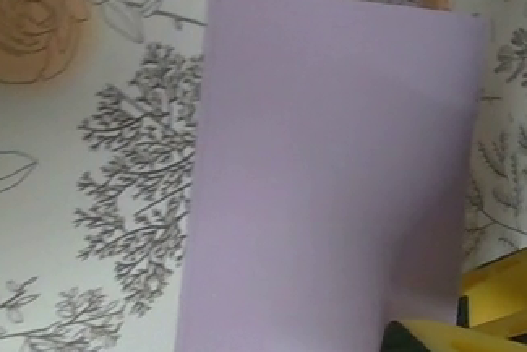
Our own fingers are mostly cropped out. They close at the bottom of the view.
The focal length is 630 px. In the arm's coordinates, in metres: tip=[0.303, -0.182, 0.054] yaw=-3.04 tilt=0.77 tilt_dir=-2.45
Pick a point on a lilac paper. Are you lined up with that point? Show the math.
Lilac paper: at (338, 109)
Spot straight below the gripper: (55, 285)
Error right in the image ≈ 0.084 m
Error up in the image ≈ 0.032 m
Image right, in the arm's axes = (cos(yaw), sin(yaw)) = (cos(-3.04), sin(-3.04)) = (-0.995, -0.101)
Image up, in the arm's axes = (-sin(yaw), cos(yaw)) = (0.101, -0.995)
Move = error right × image right + error up × image up = 0.084 × (-0.995, -0.101) + 0.032 × (0.101, -0.995) = (-0.080, -0.040) m
Goal = tip + move = (0.303, -0.182) + (-0.080, -0.040) = (0.223, -0.222) m
Distance to move = √((-0.080)² + (-0.040)²) = 0.089 m
Lined up (within 0.02 m)? 0.089 ≥ 0.02, so no
